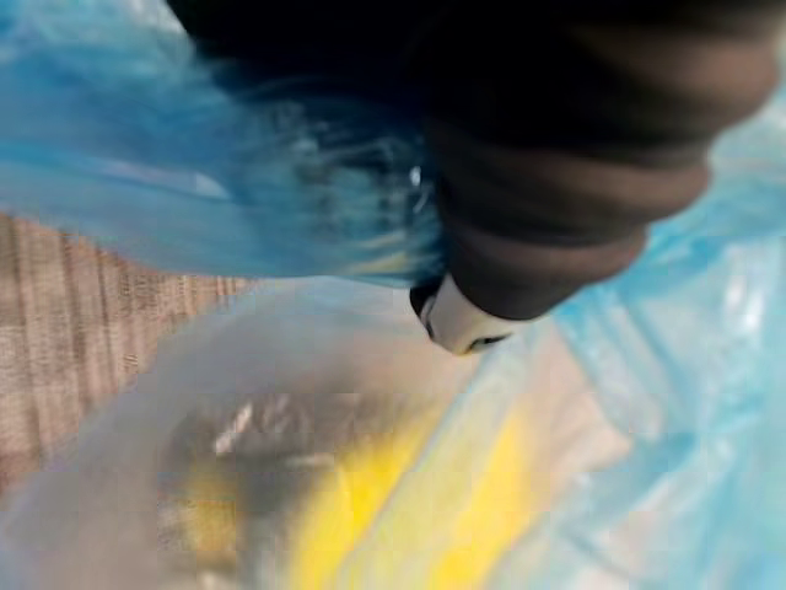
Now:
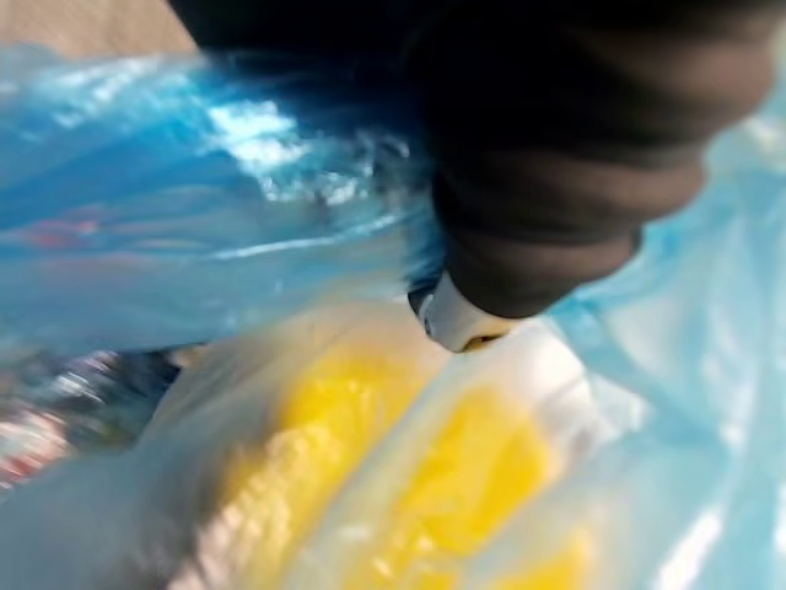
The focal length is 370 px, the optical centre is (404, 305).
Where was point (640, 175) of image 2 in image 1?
on the gripper
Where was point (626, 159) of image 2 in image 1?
on the gripper
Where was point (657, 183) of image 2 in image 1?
on the gripper
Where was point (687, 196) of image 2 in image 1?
on the gripper
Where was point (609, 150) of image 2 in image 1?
on the gripper
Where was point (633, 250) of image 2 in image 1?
on the gripper
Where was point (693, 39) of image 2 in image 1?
on the gripper
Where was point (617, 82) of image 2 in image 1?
on the gripper
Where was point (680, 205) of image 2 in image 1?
on the gripper
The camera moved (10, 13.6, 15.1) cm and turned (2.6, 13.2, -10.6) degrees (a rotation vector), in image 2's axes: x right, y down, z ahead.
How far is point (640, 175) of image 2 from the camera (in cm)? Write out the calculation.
In image 1: it moves with the camera, so can't triangulate
Depth ~ 6.5 cm
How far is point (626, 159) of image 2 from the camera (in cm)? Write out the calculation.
In image 1: it moves with the camera, so can't triangulate
Depth ~ 6.3 cm
